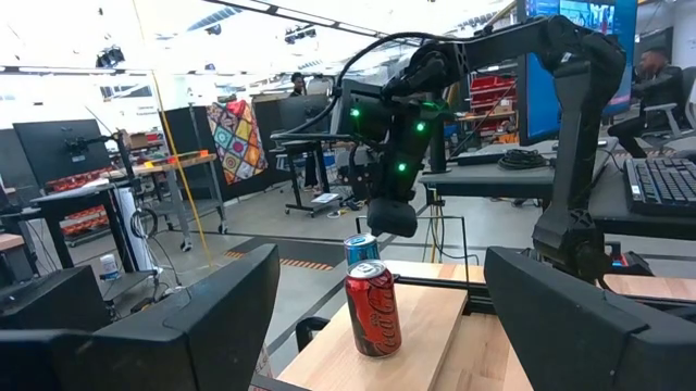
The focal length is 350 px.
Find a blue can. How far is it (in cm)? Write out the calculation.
Position in the image: (361, 244)
Opposite edges: (345, 251), (377, 244)
Apparent span = sqrt((377 - 345)^2 + (251 - 244)^2) = 33 px
Physical span ≈ 5.0 cm
Distance = focal length * physical span / apparent span = 350 * 5.0 / 33 = 53.0 cm
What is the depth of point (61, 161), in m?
2.56
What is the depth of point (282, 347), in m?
1.99
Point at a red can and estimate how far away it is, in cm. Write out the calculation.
Position in the image: (373, 310)
Opposite edges: (366, 260), (380, 356)
Apparent span = sqrt((380 - 366)^2 + (356 - 260)^2) = 97 px
Physical span ≈ 13.1 cm
Distance = focal length * physical span / apparent span = 350 * 13.1 / 97 = 47.3 cm
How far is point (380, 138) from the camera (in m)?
0.44
